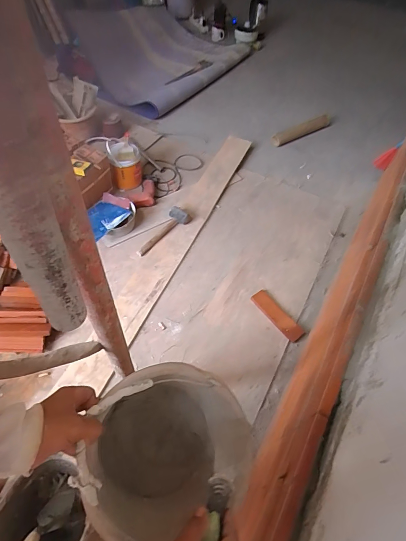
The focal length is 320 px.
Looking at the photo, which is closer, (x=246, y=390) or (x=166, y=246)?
(x=246, y=390)

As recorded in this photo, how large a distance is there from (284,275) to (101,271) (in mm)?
1081

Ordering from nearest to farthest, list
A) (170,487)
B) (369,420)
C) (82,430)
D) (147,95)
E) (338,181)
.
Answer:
(82,430)
(369,420)
(170,487)
(338,181)
(147,95)

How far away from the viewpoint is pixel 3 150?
17.5 centimetres

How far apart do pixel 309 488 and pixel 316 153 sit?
68.11 inches

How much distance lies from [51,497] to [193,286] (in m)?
0.794

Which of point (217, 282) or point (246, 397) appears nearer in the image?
point (246, 397)

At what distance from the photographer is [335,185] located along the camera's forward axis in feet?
5.505

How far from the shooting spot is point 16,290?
116.6 centimetres

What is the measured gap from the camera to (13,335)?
1.105 meters

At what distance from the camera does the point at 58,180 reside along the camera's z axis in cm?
25.3

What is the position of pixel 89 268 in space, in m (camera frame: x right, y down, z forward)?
(-0.128, -0.003, 0.361)

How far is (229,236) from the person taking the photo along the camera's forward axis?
4.822ft

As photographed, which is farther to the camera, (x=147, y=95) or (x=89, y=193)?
(x=147, y=95)

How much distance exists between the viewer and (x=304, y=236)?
4.828ft

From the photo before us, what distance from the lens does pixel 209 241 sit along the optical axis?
4.757ft

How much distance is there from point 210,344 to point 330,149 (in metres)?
1.351

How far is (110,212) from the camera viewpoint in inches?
55.53

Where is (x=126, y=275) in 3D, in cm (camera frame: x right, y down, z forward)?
(-31.7, 2.1, 133.2)

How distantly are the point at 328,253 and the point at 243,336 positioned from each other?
57.2 centimetres

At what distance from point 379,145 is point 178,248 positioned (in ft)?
4.256

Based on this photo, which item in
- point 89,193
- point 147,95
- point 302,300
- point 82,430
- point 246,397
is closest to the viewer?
point 82,430

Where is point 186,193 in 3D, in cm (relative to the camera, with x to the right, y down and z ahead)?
(-8.0, -38.1, 160.0)
